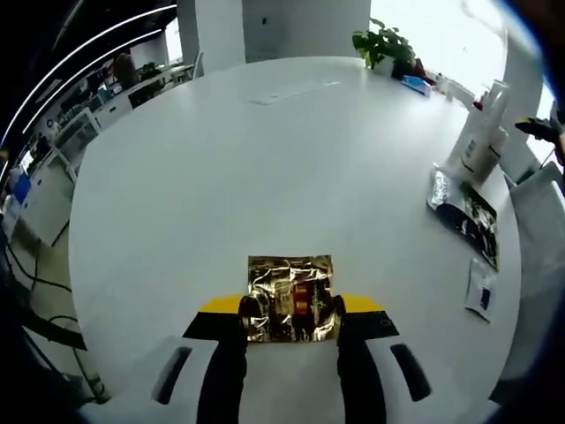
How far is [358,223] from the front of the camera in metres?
0.16

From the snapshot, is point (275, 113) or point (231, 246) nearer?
point (231, 246)

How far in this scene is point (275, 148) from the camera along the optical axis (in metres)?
0.23

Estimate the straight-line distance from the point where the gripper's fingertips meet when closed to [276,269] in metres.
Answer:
0.01

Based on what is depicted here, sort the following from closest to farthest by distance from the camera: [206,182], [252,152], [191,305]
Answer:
[191,305] < [206,182] < [252,152]

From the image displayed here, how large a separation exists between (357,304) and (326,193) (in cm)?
11.5

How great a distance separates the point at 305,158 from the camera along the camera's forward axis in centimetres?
21.2

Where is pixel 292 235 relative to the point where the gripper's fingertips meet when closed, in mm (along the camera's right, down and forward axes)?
(7, -32, 28)

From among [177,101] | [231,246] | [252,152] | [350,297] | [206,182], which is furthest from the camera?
[177,101]

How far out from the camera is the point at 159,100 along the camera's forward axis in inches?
18.56

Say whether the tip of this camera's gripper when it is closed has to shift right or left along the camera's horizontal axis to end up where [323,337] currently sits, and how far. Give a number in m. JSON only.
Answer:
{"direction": "right", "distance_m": 0.027}

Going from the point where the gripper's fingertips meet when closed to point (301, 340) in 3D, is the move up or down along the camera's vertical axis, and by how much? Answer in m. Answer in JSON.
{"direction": "down", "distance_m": 0.034}

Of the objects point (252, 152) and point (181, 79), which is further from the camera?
point (181, 79)

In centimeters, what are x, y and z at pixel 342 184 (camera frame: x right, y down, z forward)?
(5.8, -2.9, 18.7)

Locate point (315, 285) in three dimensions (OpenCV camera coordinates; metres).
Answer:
(0.019, 0.050, 0.119)

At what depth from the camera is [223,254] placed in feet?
0.46

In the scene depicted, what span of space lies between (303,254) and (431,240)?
13.1 centimetres

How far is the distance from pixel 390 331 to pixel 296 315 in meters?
0.06

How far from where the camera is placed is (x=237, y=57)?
1.93 m

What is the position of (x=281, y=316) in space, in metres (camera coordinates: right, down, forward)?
(-0.004, 0.068, 0.109)

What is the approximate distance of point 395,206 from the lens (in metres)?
0.17

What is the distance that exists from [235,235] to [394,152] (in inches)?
9.30

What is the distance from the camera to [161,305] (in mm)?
111

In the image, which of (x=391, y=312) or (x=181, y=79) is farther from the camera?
(x=181, y=79)

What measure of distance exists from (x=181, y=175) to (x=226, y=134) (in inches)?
3.76

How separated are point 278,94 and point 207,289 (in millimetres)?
400

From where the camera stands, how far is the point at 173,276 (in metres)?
0.13
